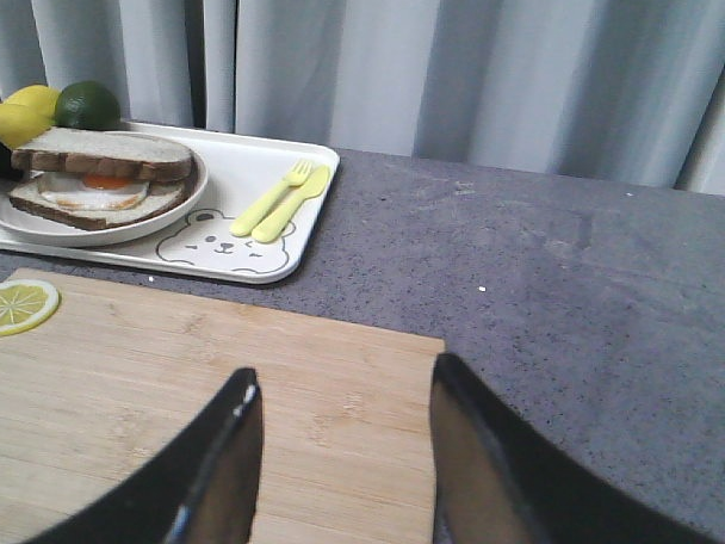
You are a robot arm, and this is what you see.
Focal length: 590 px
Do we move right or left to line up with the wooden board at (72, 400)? left
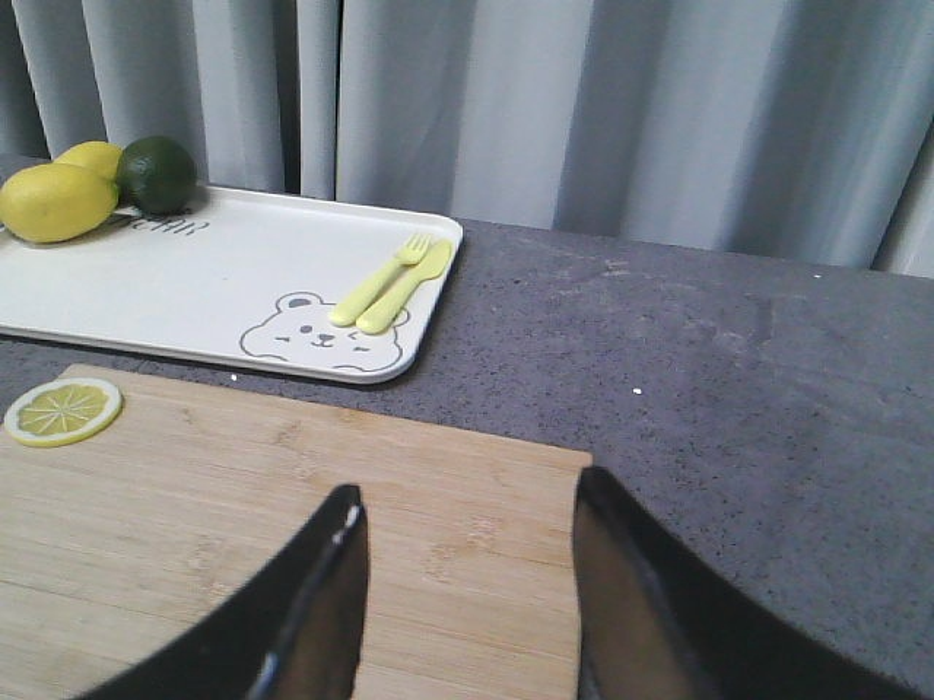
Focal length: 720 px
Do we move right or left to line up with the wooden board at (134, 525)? left
